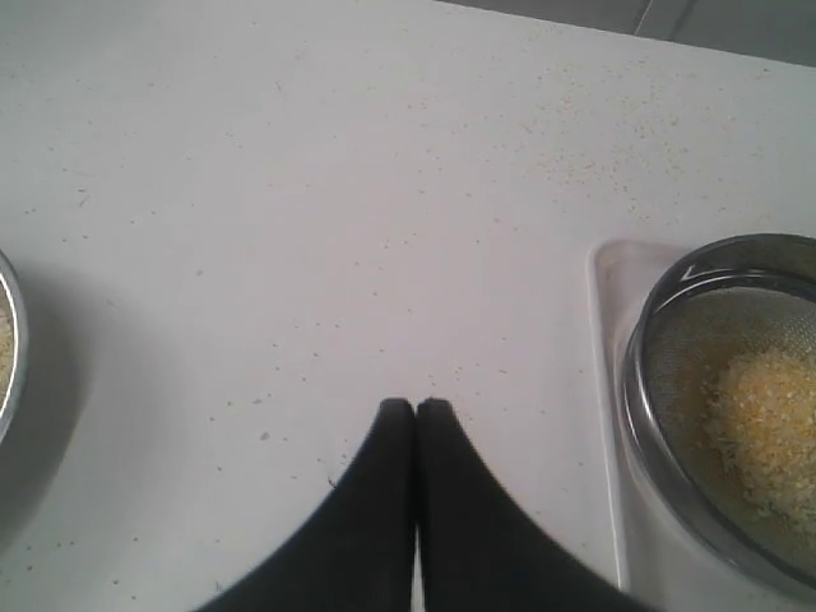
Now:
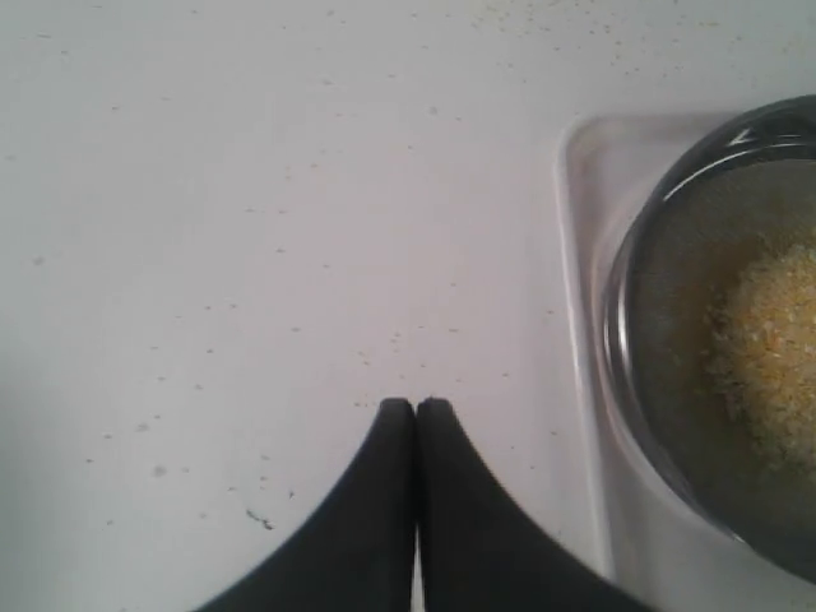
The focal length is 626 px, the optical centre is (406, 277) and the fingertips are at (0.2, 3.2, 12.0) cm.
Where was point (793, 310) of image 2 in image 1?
[771, 388]
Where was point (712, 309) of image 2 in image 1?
[707, 383]
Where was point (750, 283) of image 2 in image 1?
[737, 369]
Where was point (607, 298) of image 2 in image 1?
[625, 367]
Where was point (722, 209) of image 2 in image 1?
[712, 315]
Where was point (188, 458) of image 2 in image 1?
[288, 430]
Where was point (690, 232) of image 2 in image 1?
[688, 327]
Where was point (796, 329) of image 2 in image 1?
[774, 401]
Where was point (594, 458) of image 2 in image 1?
[614, 484]
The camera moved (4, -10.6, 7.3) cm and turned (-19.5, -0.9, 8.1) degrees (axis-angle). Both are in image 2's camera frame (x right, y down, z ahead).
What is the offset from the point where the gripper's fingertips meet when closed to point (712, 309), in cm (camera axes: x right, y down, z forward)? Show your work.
Match in image 1: (707, 383)
Lens distortion: small
Corrected for the turn = (707, 383) rotated by (19.5, 0.9, -8.1) degrees = (720, 123)
Disparity in y = 123 − 309 = -186 px
Pixels from centre = 123 − 277 = -154 px
Depth = (focal length × move down − pixels from centre × move ahead) / disparity = (626 × (-10.6) − (-154) × 7.3) / (-186) = (-6635.6 − (-1124.2)) / (-186) = -5511.4 / (-186) = 29.6 cm
Right of the camera ≈ 14.3 cm
Down from the camera ≈ 1.5 cm
From the fingertips = (right, down, depth) − fingertips = (14.3, 1.5, 29.6) − (0.2, 3.2, 12.0) = (14.1, -1.7, 17.6) cm
Between the fingers? no
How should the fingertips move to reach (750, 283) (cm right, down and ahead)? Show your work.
Match in image 1: (737, 369)
Lens distortion: small
Corrected for the turn = (737, 369) rotated by (19.5, 0.9, -8.1) degrees = (752, 104)
Disparity in y = 104 − 283 = -179 px
Pixels from centre = 104 − 277 = -173 px
Depth = (focal length × move down − pixels from centre × move ahead) / disparity = (626 × (-10.6) − (-173) × 7.3) / (-179) = (-6635.6 − (-1262.9)) / (-179) = -5372.7 / (-179) = 30.0 cm
Right of the camera ≈ 16.2 cm
Down from the camera ≈ 0.3 cm
From the fingertips = (right, down, depth) − fingertips = (16.2, 0.3, 30.0) − (0.2, 3.2, 12.0) = (16.0, -2.9, 18.0) cm
Between the fingers? no
